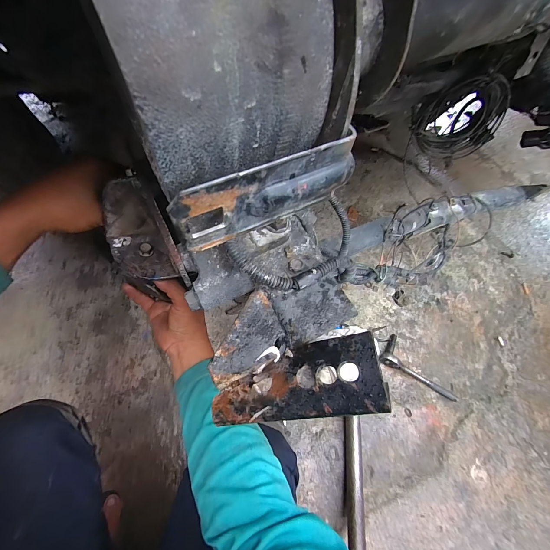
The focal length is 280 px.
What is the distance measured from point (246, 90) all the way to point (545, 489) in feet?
3.33

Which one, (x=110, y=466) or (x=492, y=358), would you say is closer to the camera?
(x=110, y=466)

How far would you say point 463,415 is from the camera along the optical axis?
0.70m

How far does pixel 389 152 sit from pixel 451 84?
0.69m

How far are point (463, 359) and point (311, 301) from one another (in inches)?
27.50

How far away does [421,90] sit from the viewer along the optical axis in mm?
449

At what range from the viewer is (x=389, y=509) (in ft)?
2.00

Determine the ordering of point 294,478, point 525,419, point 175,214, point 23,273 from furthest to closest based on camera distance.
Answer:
1. point 23,273
2. point 525,419
3. point 294,478
4. point 175,214

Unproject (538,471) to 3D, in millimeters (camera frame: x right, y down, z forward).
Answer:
(625, 467, 669)

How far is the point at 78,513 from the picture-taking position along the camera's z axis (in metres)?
0.36

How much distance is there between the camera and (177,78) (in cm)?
9.3

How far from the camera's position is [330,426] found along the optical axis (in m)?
0.65

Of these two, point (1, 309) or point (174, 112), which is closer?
point (174, 112)

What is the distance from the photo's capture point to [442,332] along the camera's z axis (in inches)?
29.88

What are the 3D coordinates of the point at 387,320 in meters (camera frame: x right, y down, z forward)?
(0.305, 0.123, 0.763)

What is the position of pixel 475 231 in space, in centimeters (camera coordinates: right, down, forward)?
(63.0, -13.6, 88.8)

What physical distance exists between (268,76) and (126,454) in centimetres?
76.4

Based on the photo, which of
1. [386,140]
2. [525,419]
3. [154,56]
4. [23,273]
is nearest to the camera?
[154,56]

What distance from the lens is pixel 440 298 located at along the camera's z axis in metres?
0.81

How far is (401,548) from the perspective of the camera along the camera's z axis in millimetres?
586

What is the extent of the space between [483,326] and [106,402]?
1.00 m

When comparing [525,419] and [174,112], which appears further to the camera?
[525,419]

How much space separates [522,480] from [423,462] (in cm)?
25.7
